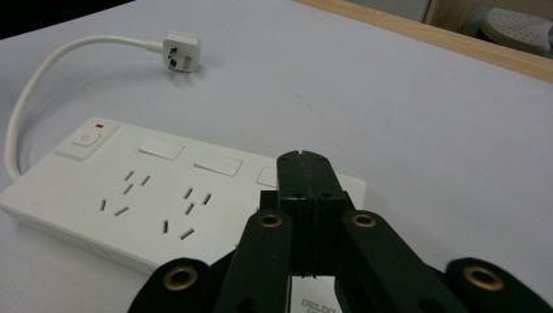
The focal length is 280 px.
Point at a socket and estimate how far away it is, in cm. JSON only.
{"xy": [142, 193], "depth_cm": 16.9}
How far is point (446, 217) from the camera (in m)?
0.175
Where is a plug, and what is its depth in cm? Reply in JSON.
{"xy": [181, 43], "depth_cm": 27.8}
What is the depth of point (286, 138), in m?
0.228
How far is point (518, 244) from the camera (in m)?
0.161
